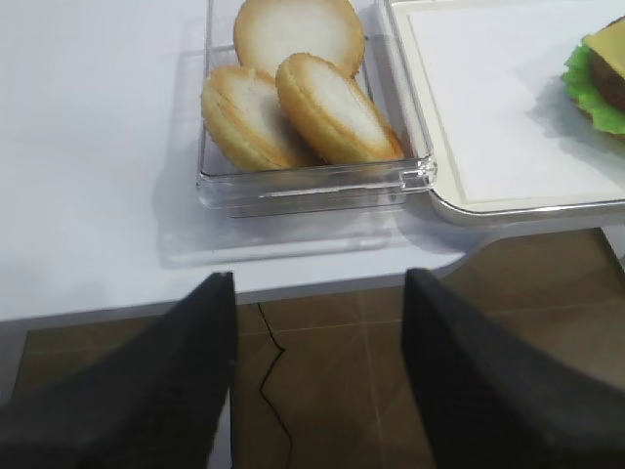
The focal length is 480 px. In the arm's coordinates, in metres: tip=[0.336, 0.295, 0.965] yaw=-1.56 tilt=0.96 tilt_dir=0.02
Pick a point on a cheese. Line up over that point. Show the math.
Cheese: at (606, 43)
Going straight down, the gripper lands at: (317, 424)
Gap right in the picture ≈ 0.189 m
Gap up in the picture ≈ 0.218 m
Picture right, in the arm's axes = (cos(yaw), sin(yaw)) = (cos(-1.56), sin(-1.56)) = (0.011, -1.000)
Picture up, in the arm's axes = (-sin(yaw), cos(yaw)) = (1.000, 0.011)
Move = gap right × picture right + gap up × picture up = 0.189 × (0.011, -1.000) + 0.218 × (1.000, 0.011) = (0.220, -0.187) m
Goal = tip + move = (0.336, 0.295) + (0.220, -0.187) = (0.556, 0.108) m
Distance to move = √(0.220² + (-0.187)²) = 0.289 m
Already lined up (within 0.02 m)? 0.289 ≥ 0.02, so no
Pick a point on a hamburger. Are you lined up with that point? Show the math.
Hamburger: at (593, 78)
Going straight down, the gripper lands at: (317, 424)
Gap right in the picture ≈ 0.188 m
Gap up in the picture ≈ 0.210 m
Picture right, in the arm's axes = (cos(yaw), sin(yaw)) = (cos(-1.56), sin(-1.56)) = (0.011, -1.000)
Picture up, in the arm's axes = (-sin(yaw), cos(yaw)) = (1.000, 0.011)
Move = gap right × picture right + gap up × picture up = 0.188 × (0.011, -1.000) + 0.210 × (1.000, 0.011) = (0.212, -0.186) m
Goal = tip + move = (0.336, 0.295) + (0.212, -0.186) = (0.548, 0.109) m
Distance to move = √(0.212² + (-0.186)²) = 0.282 m
Lined up (within 0.02 m)? 0.282 ≥ 0.02, so no
